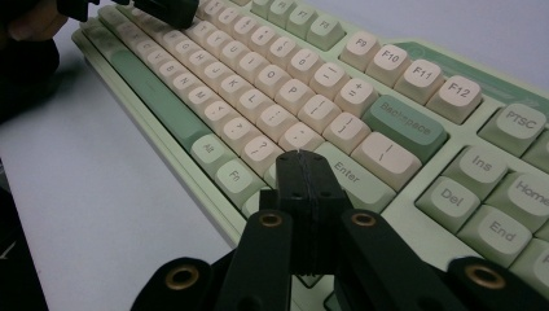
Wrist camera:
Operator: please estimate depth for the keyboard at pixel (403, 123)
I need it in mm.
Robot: 130 millimetres
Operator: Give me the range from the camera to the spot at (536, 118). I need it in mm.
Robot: 115 millimetres
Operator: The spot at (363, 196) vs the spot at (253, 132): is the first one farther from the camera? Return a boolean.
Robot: false
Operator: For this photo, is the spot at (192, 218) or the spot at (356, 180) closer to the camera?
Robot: the spot at (356, 180)
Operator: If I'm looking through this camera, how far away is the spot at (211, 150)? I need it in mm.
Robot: 149 millimetres
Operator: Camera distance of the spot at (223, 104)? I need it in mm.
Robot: 163 millimetres
